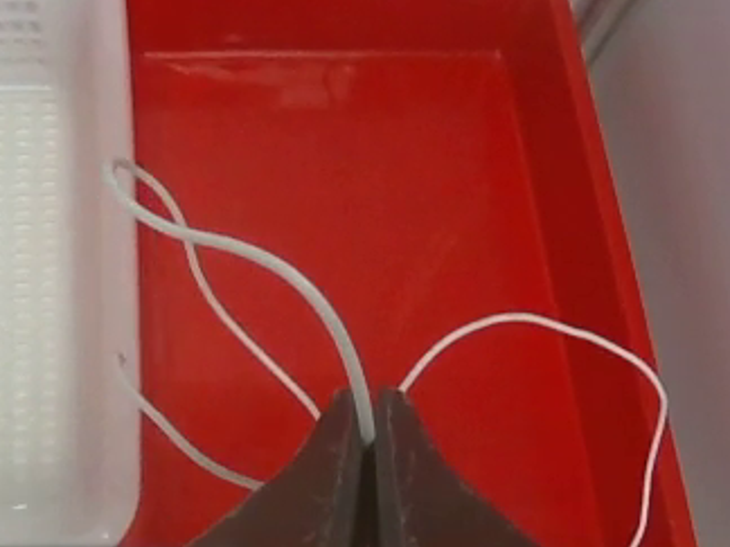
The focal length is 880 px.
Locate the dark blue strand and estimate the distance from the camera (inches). no dark blue strand in this image
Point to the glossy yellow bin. glossy yellow bin not visible
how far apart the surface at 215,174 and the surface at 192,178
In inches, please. 0.6 inches
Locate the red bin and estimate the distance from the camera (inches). 327,14, 23.2 inches
